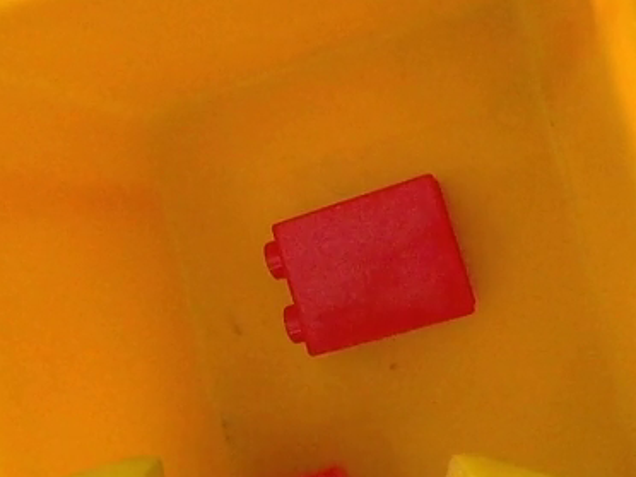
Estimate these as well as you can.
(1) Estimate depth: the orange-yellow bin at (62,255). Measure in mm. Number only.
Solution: 130
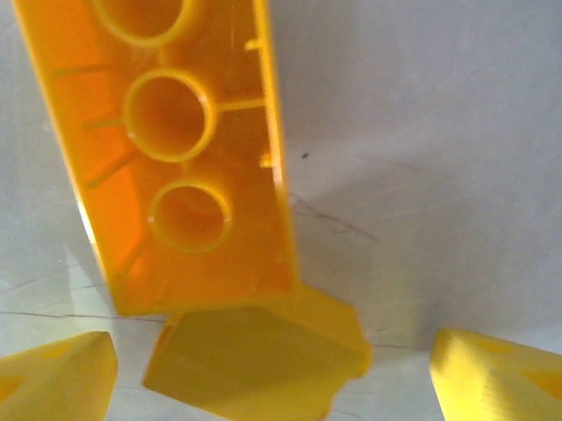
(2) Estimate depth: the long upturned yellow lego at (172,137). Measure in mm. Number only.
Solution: 60
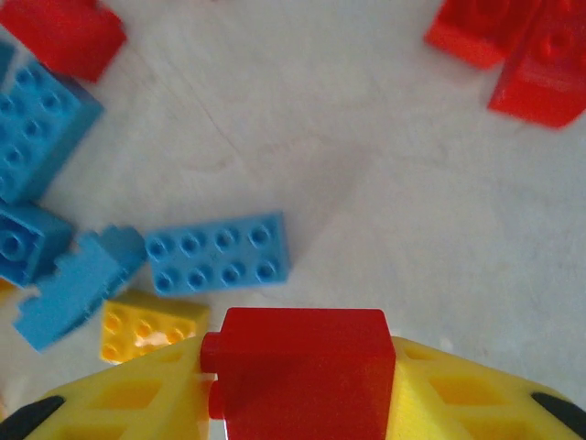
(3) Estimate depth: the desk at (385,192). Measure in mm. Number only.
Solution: 169
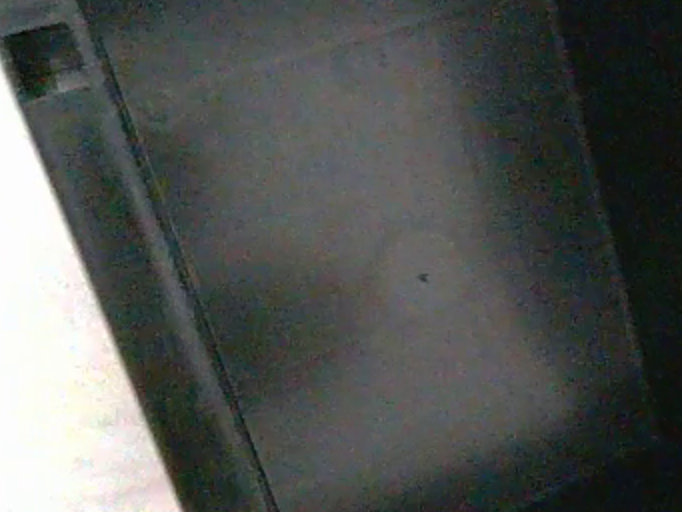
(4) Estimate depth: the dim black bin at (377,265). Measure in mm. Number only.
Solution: 175
